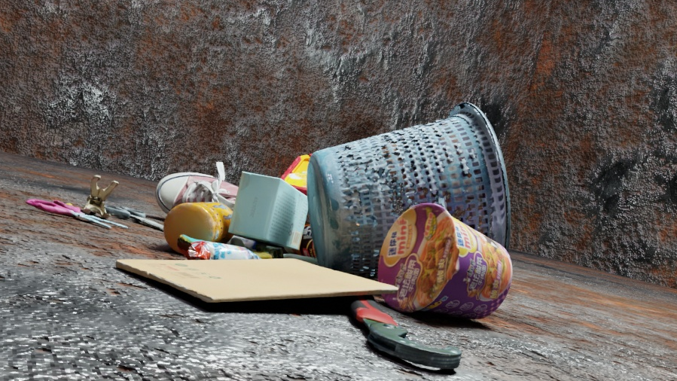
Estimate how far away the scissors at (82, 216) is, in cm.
88.5
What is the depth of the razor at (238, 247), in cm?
75.4
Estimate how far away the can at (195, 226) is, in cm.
82.2
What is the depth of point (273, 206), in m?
0.848
